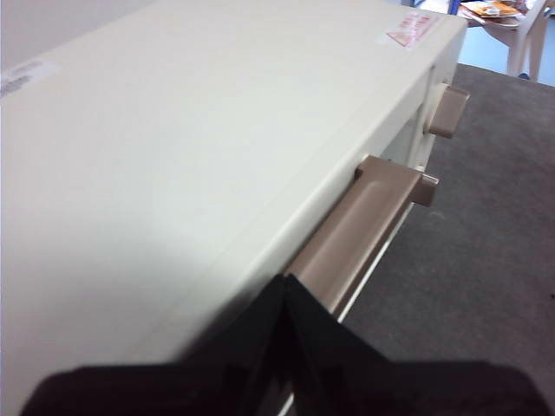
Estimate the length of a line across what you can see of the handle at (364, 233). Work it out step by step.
True span ≈ 2.7 cm
Edge pixels: (332, 209), (385, 248)
Span in pixels = sqrt((385 - 332)^2 + (248 - 209)^2) = 66 px
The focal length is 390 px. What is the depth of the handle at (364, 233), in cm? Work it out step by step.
Depth = focal length * true span / span in pixels = 390 * 2.7 / 66 = 16.0 cm
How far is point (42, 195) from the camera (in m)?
0.156
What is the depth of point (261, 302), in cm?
10.8
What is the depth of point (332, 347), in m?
0.084
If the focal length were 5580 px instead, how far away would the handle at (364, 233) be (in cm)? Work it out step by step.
Depth = focal length * true span / span in pixels = 5580 * 2.7 / 66 = 228.3 cm
